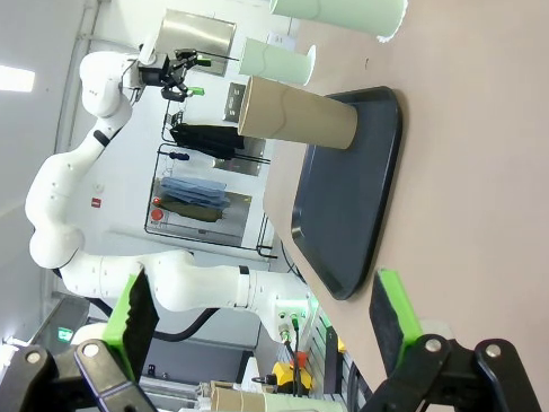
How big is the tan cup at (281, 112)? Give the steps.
True size: about 16.0 cm
Opposite edges: (241, 104), (355, 127)
Size in pixels = sqrt((355 - 241)^2 + (127 - 104)^2) = 116 px
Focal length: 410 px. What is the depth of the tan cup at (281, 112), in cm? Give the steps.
Depth = focal length * true size / size in pixels = 410 * 16.0 / 116 = 56.6 cm
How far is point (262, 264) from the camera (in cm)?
443.3
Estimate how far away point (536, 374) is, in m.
0.181
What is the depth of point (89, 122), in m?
4.123
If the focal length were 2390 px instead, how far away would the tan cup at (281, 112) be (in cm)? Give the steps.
Depth = focal length * true size / size in pixels = 2390 * 16.0 / 116 = 329.7 cm
